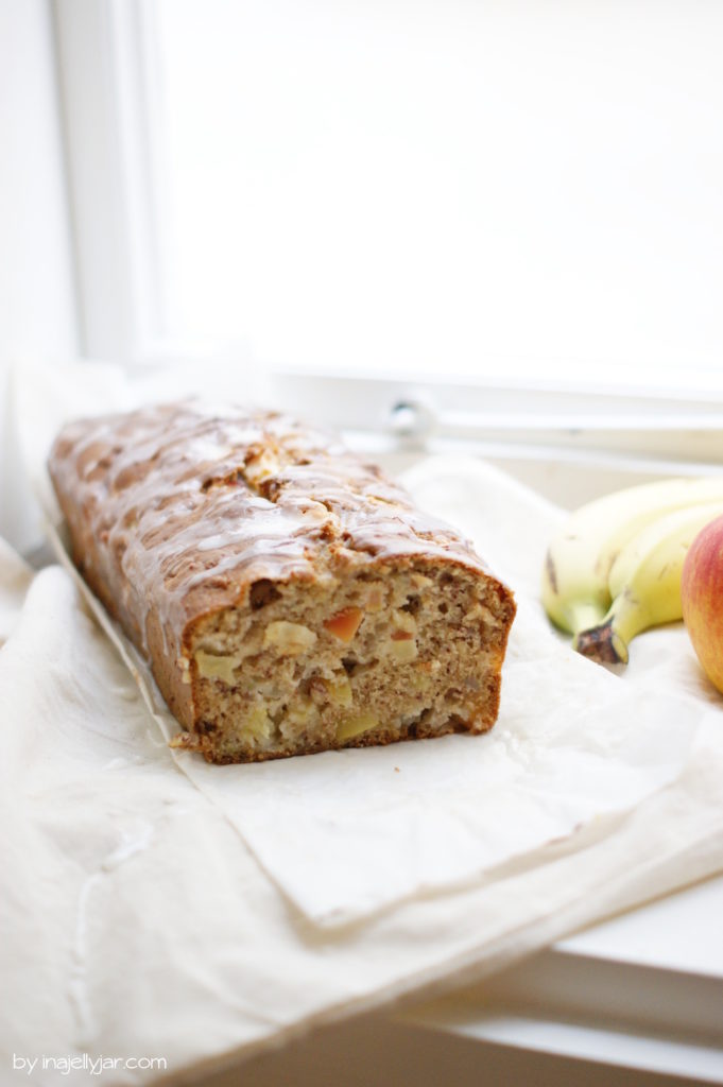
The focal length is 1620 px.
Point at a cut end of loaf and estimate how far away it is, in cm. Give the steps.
Location: (349, 661)
Opposite edges: (192, 693), (509, 625)
Size in pixels = sqrt((509 - 192)^2 + (693 - 625)^2) = 324 px
True size ≈ 10.7 cm
Depth = focal length * true size / size in pixels = 1620 * 10.7 / 324 = 53.5 cm
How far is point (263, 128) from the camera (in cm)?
79.2
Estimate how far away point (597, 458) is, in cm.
74.4
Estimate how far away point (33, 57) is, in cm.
73.8
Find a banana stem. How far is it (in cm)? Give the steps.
Location: (614, 632)
Opposite edges: (589, 657), (639, 601)
Size in pixels = sqrt((639 - 589)^2 + (657 - 601)^2) = 75 px
True size ≈ 2.7 cm
Depth = focal length * true size / size in pixels = 1620 * 2.7 / 75 = 58.3 cm
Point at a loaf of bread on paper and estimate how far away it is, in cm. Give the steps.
Location: (280, 583)
Opposite edges: (52, 449), (496, 710)
Size in pixels = sqrt((496 - 52)^2 + (710 - 449)^2) = 515 px
True size ≈ 17.3 cm
Depth = focal length * true size / size in pixels = 1620 * 17.3 / 515 = 54.4 cm
